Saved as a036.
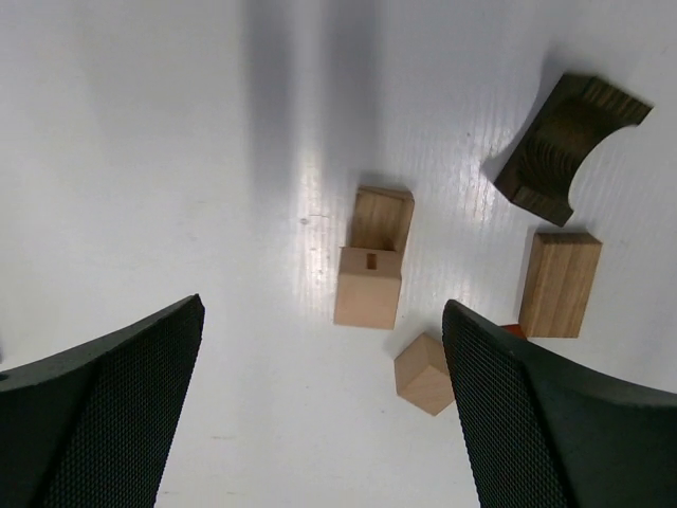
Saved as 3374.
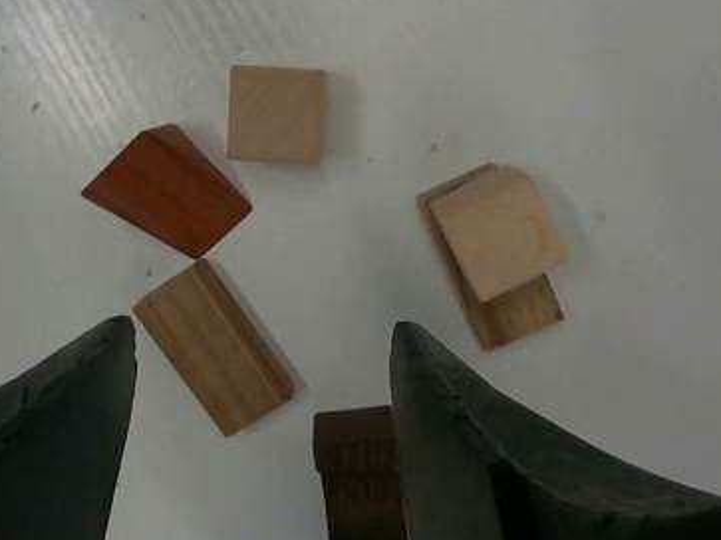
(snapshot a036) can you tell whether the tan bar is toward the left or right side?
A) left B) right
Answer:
B)
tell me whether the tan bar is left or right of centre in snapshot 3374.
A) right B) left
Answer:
B)
